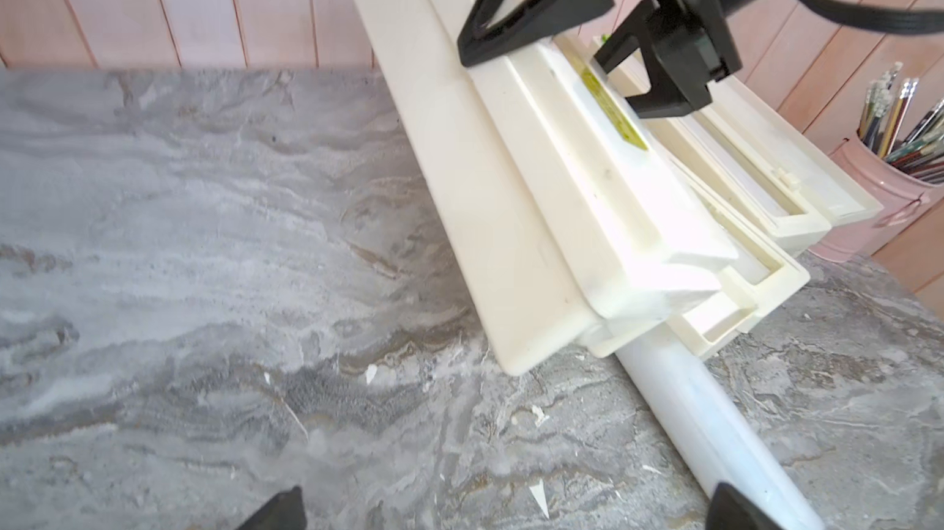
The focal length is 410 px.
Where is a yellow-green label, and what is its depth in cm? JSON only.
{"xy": [593, 85], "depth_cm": 18.6}
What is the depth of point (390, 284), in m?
0.318
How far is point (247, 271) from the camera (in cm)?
29.7
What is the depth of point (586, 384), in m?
0.306
